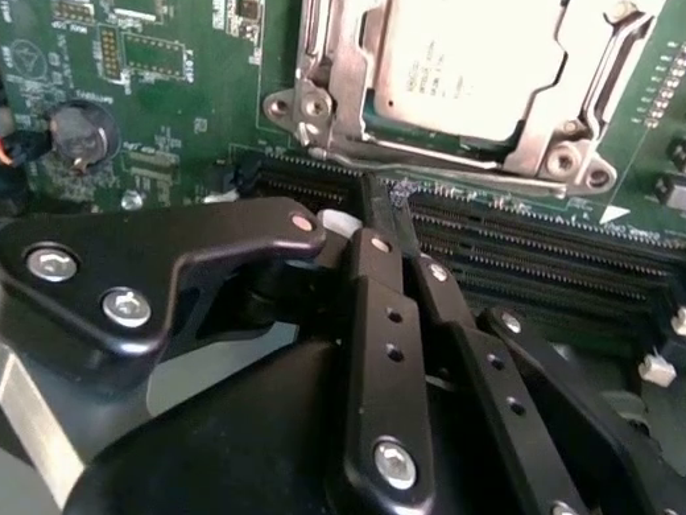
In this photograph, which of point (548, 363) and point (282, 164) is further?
point (282, 164)

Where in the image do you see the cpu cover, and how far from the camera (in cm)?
[330,52], 13.7 cm

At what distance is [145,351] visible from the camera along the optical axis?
0.067 m

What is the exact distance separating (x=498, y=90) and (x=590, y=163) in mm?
35

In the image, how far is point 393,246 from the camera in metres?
0.121

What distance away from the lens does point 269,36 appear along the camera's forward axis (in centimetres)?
14.4

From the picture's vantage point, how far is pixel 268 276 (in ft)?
0.345

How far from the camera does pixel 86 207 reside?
195mm

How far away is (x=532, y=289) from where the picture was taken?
6.79 inches

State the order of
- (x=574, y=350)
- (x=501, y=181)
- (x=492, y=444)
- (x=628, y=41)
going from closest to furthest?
1. (x=492, y=444)
2. (x=628, y=41)
3. (x=501, y=181)
4. (x=574, y=350)

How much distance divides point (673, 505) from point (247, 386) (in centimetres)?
6.9

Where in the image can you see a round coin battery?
(81, 132)

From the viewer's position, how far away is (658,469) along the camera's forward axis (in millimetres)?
90

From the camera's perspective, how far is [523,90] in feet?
0.433

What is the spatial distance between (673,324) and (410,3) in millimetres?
117

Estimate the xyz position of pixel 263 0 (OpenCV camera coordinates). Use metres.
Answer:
(-0.022, -0.070, 0.139)

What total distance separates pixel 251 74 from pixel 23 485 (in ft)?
0.399

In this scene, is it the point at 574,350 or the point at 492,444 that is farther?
the point at 574,350

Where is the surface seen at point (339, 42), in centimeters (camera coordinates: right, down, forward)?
(-0.1, -5.6, 13.4)
